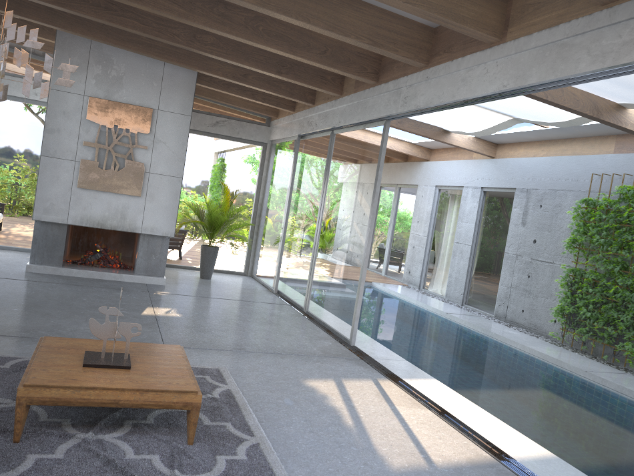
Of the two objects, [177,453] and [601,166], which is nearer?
[177,453]

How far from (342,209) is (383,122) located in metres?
1.41

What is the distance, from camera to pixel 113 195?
8.93 meters

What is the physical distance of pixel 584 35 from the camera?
3.92 meters

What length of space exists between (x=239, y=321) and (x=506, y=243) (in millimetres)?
5932

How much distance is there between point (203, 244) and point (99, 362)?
694cm

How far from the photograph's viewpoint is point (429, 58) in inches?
230

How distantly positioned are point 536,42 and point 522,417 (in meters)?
3.36

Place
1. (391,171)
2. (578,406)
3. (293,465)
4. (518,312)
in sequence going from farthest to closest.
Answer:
(391,171)
(518,312)
(578,406)
(293,465)

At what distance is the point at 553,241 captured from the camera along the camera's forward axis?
9.98 m

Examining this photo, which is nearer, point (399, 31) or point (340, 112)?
point (399, 31)

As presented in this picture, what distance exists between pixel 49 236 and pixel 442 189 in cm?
850

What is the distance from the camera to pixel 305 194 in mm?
9535

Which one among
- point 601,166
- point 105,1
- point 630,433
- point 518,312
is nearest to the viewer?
point 630,433

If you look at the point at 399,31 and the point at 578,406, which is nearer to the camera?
the point at 399,31

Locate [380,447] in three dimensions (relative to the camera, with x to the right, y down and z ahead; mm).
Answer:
(447, 1471, 4159)

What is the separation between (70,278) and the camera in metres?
8.65

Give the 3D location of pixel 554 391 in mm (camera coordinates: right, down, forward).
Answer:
(2688, 1739, 6721)

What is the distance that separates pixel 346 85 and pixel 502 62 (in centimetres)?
346

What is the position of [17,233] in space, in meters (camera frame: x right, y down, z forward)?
(-5.33, -0.07, 10.51)

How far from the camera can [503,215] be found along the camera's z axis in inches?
451

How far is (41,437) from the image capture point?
3.49 m

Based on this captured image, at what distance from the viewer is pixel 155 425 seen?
391 cm
